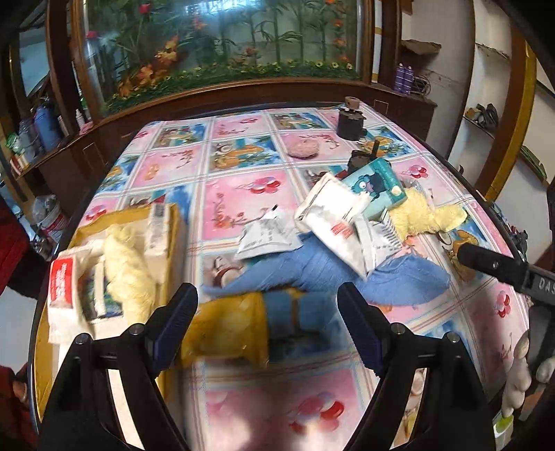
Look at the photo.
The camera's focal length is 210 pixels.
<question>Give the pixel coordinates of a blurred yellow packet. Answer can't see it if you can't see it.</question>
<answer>(x=225, y=326)</answer>
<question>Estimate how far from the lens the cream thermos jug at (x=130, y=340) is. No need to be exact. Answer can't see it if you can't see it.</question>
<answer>can't see it</answer>
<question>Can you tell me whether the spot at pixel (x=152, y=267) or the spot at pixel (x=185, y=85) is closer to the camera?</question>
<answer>the spot at pixel (x=152, y=267)</answer>
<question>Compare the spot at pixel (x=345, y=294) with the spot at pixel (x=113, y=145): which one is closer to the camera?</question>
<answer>the spot at pixel (x=345, y=294)</answer>
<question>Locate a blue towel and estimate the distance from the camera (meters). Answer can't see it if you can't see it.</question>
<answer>(x=312, y=273), 0.17m</answer>
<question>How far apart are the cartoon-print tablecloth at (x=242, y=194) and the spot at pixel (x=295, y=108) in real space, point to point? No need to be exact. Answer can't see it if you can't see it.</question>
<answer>0.42m</answer>
